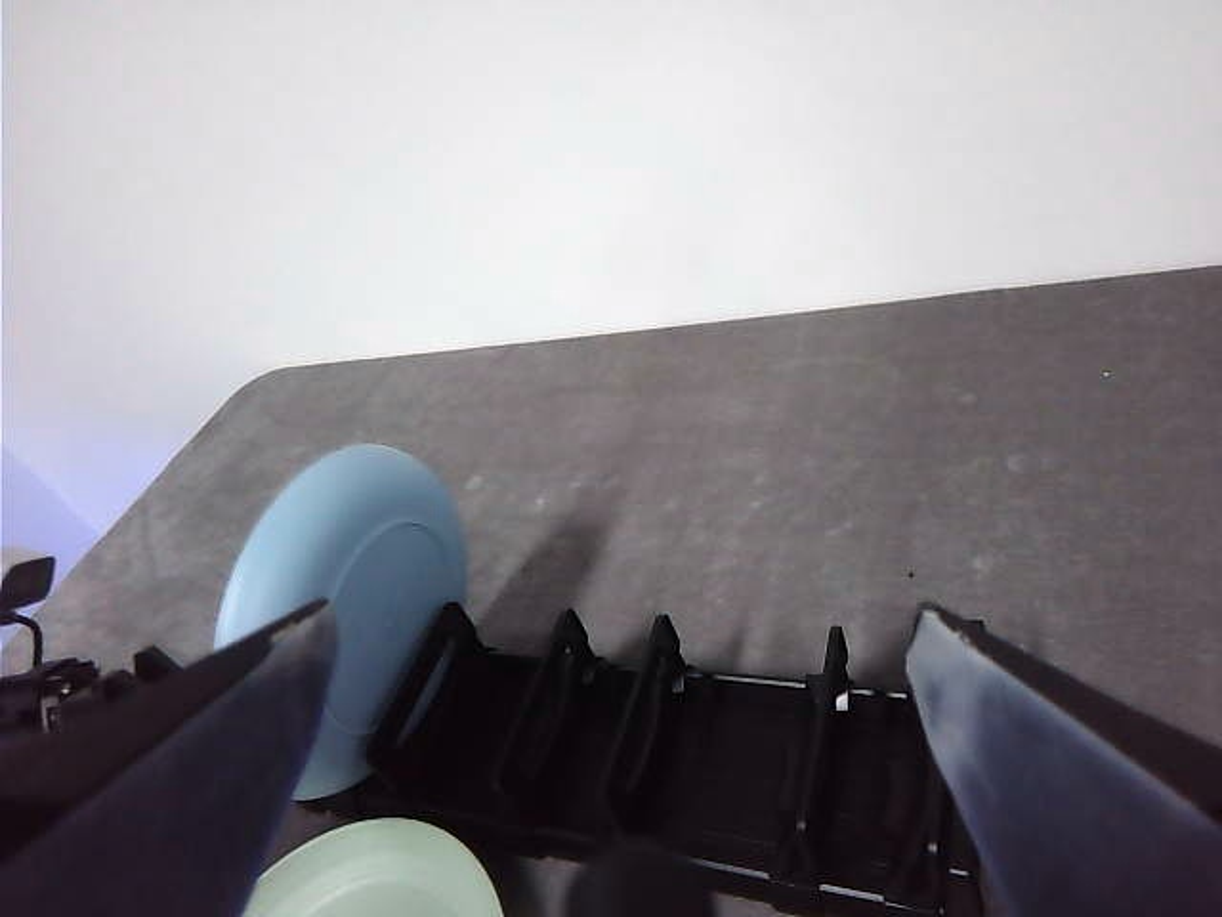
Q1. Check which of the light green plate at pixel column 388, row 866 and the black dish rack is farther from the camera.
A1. the light green plate

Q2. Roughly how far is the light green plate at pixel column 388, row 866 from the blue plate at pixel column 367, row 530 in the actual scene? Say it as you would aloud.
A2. twenty centimetres

